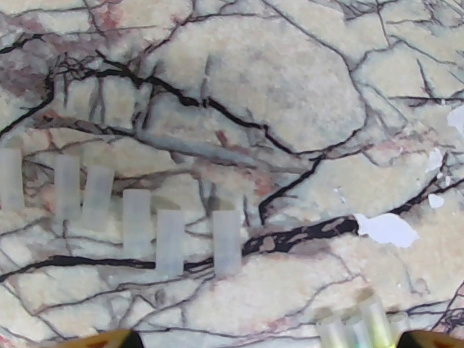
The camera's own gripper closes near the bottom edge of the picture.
The pen cap at pixel (330, 328): how far in front of the fingers, along the direction the hand points (cm)? Digits only.
8.1
In this image, how far are the gripper's fingertips from the translucent cap at pixel (357, 334) (cm)? Digits only.
14.7
Which way, and how far, should the hand shift sideways to be centered on the pen cap at pixel (330, 328) (cm)? Digits only. Positive means right.
+4.5
